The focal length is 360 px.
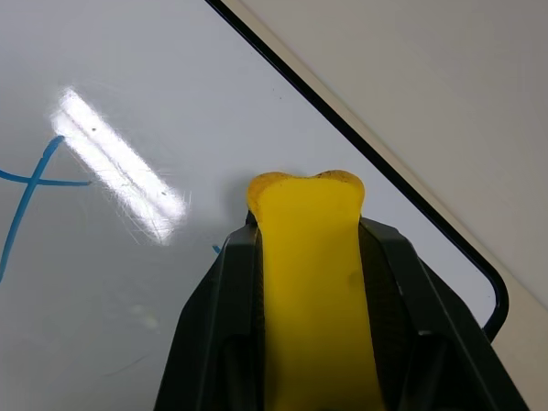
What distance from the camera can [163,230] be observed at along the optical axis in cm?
11.9

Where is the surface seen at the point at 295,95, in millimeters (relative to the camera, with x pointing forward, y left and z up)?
(134, -8, 41)

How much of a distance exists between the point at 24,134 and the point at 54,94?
0.017 meters

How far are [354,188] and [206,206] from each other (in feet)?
0.165

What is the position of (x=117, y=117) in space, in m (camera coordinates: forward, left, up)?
(0.124, 0.054, 0.030)

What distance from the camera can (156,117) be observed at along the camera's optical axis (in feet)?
0.415

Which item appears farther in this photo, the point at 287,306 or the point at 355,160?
the point at 355,160

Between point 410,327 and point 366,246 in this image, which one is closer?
point 410,327

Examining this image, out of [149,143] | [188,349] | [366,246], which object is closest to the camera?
[188,349]

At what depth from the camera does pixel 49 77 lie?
0.122 meters

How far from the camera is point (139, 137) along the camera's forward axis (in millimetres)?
124

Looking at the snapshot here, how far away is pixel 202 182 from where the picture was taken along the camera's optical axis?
0.409 ft

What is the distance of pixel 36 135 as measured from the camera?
0.118 meters

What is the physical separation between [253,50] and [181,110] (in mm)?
35

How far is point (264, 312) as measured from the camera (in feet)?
0.269

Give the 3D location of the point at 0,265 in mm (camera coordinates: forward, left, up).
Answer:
(107, 82, -18)

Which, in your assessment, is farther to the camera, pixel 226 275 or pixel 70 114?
pixel 70 114

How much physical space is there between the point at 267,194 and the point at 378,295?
1.53 inches

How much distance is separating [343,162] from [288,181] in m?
0.036

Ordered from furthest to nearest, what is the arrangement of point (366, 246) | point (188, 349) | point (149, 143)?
point (149, 143) > point (366, 246) > point (188, 349)

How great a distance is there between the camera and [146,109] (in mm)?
126

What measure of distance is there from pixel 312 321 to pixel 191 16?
11.8cm

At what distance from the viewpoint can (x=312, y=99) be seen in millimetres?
136
